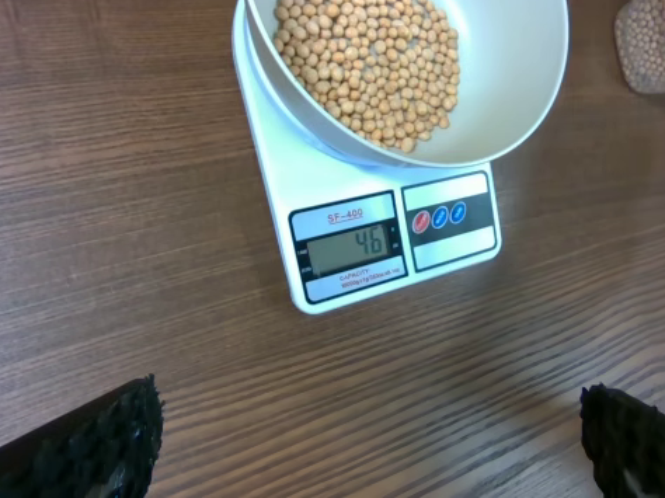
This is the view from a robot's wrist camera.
How far forward, along the gripper's axis, is the bowl at (511,25) from the tips of the jaws? (in inches) -> roughly 9 inches
Tell me the up/down offset of the bowl at (511,25) relative to the end effector's line of sight in the wrist image. (in inches) -> up: 3 inches
Along the approach vector, what's the offset from the TCP to the scale at (383,226)? (in inches) -> roughly 7 inches
